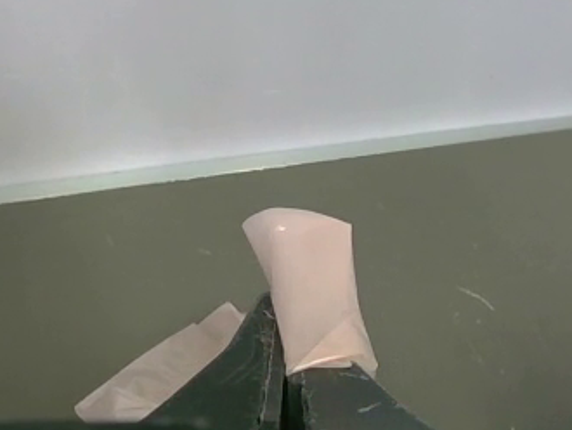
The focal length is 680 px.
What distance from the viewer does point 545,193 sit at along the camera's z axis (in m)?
0.778

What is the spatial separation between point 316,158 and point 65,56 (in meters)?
0.289

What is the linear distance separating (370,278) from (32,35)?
0.367 m

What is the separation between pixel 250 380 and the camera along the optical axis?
0.094 meters

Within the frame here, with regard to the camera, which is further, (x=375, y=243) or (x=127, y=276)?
(x=375, y=243)

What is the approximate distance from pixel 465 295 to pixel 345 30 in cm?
28.2

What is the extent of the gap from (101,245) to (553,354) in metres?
0.432

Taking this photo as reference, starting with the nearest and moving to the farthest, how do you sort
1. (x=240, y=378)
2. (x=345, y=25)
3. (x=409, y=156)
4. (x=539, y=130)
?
(x=240, y=378) → (x=345, y=25) → (x=409, y=156) → (x=539, y=130)

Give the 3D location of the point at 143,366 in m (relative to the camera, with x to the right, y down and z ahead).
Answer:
(-0.115, 0.122, 0.543)

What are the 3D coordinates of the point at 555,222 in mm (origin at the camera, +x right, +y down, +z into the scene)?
(299, 9, 750)

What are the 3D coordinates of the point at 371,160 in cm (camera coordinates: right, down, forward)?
(9.6, -6.1, 75.8)

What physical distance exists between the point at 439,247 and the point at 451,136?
181mm

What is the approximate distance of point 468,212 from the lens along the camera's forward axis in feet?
2.409

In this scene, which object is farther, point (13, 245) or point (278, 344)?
point (13, 245)

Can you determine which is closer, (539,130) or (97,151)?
(97,151)

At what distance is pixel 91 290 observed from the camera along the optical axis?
58.3 cm

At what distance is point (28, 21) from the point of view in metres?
0.535

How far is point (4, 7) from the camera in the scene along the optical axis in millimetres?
519

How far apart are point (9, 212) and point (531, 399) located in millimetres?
501

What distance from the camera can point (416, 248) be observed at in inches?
26.96

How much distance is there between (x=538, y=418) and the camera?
1.912 ft

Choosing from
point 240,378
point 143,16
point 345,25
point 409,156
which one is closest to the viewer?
point 240,378

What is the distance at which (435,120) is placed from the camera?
2.671 ft
